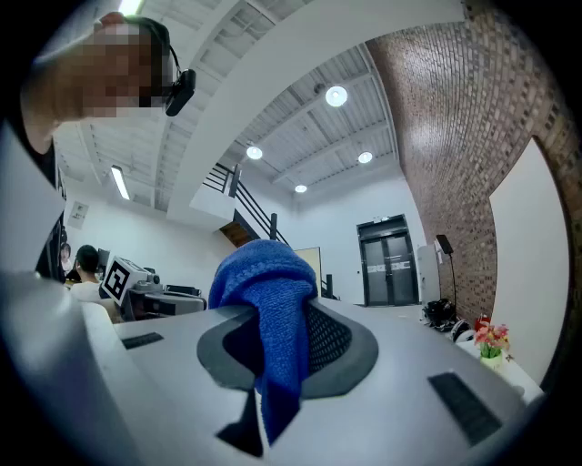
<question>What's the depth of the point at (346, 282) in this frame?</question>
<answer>Approx. 4.95 metres.</answer>
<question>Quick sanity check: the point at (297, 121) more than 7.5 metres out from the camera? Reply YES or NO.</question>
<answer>NO.</answer>
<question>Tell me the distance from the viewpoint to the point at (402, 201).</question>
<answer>Approx. 4.26 metres.</answer>
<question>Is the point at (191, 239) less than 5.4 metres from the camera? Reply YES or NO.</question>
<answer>YES.</answer>
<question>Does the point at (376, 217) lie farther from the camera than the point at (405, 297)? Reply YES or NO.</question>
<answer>YES.</answer>
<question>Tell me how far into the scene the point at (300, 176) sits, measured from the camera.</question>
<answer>Approx. 6.44 metres.</answer>
